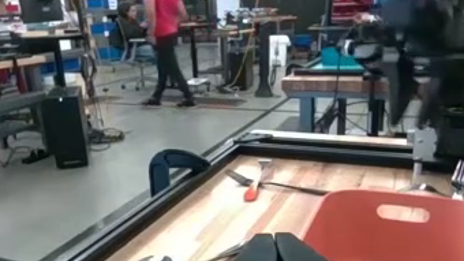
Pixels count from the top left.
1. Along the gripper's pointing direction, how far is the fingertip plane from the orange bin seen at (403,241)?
28.6 centimetres
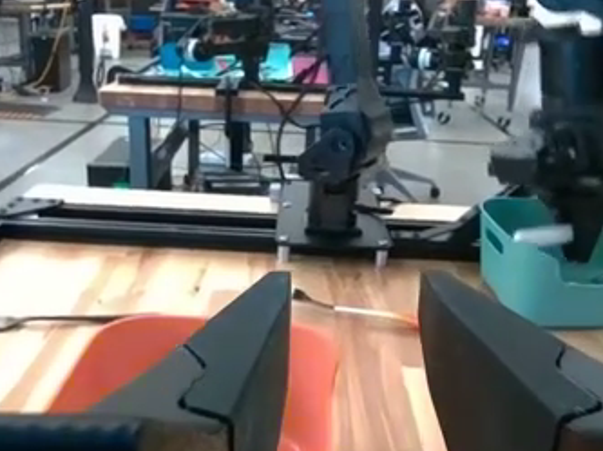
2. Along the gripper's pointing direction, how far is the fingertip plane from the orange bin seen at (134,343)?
20.8 centimetres
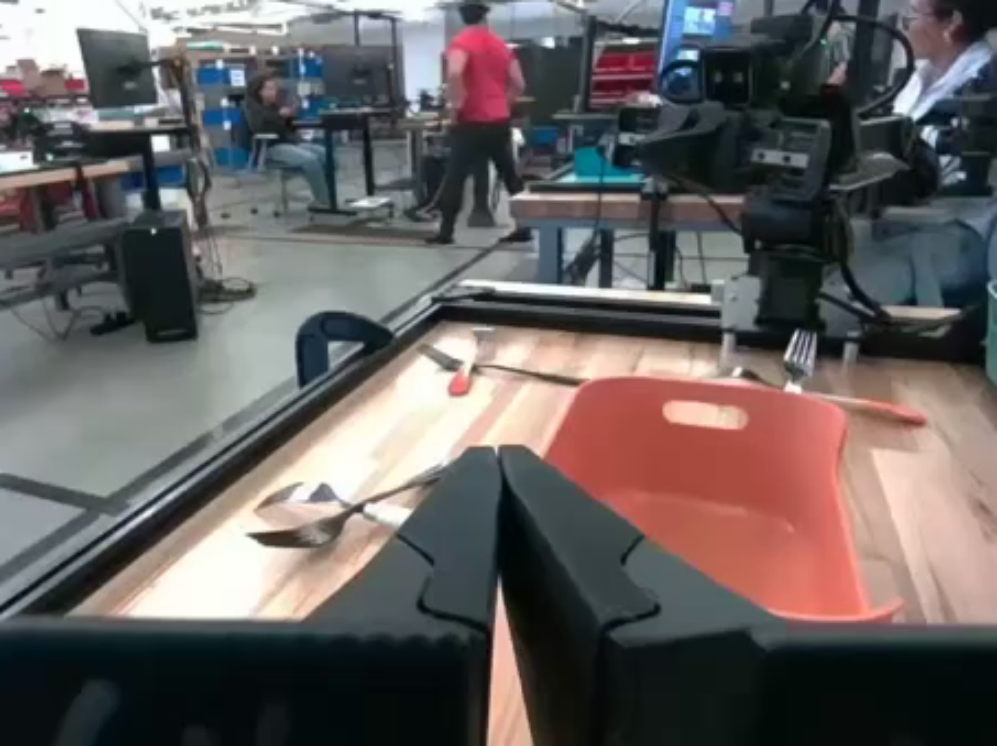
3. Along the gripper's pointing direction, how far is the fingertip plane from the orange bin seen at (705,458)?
28.5 centimetres
